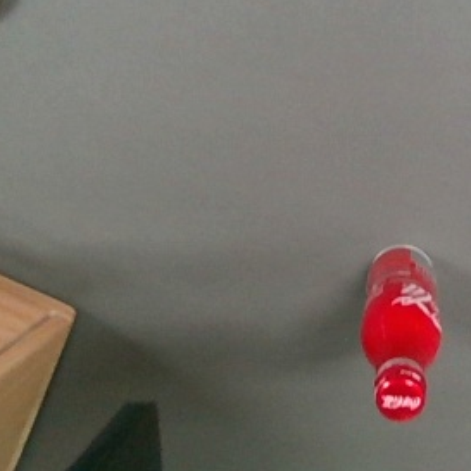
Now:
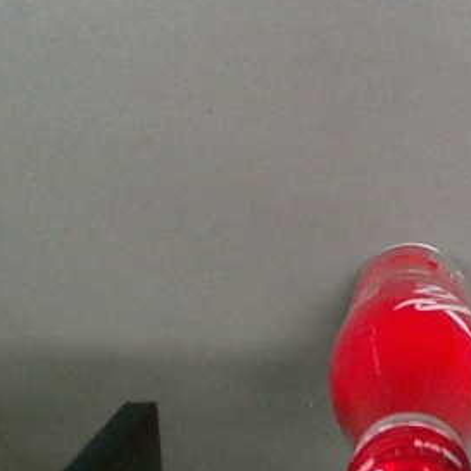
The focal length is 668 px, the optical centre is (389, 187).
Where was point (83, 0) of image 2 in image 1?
[189, 110]
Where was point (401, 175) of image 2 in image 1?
[389, 206]
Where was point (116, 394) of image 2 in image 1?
[227, 338]
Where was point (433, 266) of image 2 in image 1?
[413, 266]
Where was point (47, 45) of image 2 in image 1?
[169, 138]
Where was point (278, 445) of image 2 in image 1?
[324, 363]
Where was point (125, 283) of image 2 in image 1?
[227, 276]
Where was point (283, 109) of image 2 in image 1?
[316, 170]
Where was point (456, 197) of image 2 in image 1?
[423, 217]
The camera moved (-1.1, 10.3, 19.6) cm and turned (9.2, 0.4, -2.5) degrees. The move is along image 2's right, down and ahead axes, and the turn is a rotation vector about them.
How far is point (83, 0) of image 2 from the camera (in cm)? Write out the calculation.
In image 1: (189, 110)
Lens distortion: small
With the camera's turn undone = (189, 110) rotated by (-9.2, -0.4, 2.5) degrees = (186, 209)
Parallax in y = 209 - 0 = 209 px
Pixels from centre = 209 - 187 = 22 px
Depth = (focal length × move down - pixels from centre × move ahead) / parallax = (668 × 10.3 - 22 × 19.6) / 209 = (6880.4 - 431.2) / 209 = 6449.2 / 209 = 30.9 cm
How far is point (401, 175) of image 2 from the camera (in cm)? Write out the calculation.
In image 1: (389, 206)
Lens distortion: small
With the camera's turn undone = (389, 206) rotated by (-9.2, -0.4, 2.5) degrees = (381, 315)
Parallax in y = 315 - 175 = 140 px
Pixels from centre = 315 - 187 = 128 px
Depth = (focal length × move down - pixels from centre × move ahead) / parallax = (668 × 10.3 - 128 × 19.6) / 140 = (6880.4 - 2508.8) / 140 = 4371.6 / 140 = 31.2 cm
